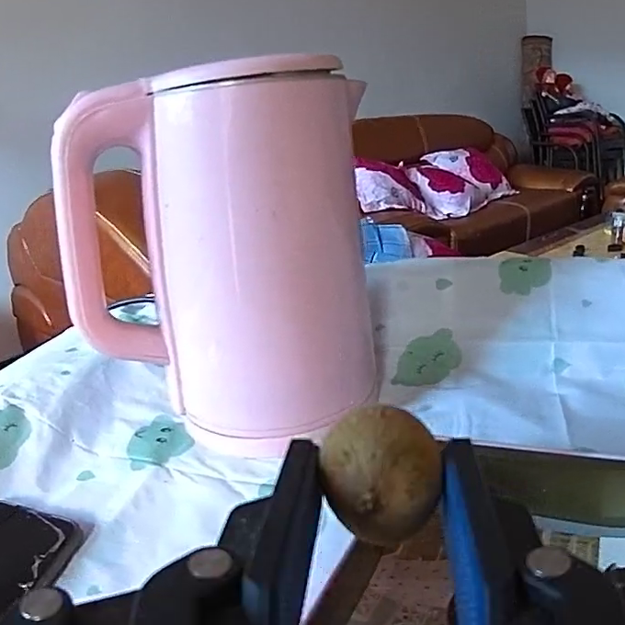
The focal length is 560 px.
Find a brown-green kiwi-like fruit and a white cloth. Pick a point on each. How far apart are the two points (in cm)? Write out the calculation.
Brown-green kiwi-like fruit: at (380, 484), depth ≈ 10.4 cm
White cloth: at (580, 346), depth ≈ 40.5 cm
Offset in the image plane ≈ 15.1 cm
Depth offset = 40.5 − 10.4 = 30.1 cm
Straight-line distance = √(offset in the image plane² + depth offset²) = √(15.1² + 30.1²) = 33.7 cm
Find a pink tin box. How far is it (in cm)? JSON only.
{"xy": [617, 495], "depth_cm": 23.7}
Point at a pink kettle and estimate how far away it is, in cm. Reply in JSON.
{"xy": [258, 255], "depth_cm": 29.9}
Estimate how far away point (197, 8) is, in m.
2.272
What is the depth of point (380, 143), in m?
2.928
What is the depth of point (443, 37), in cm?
353.6
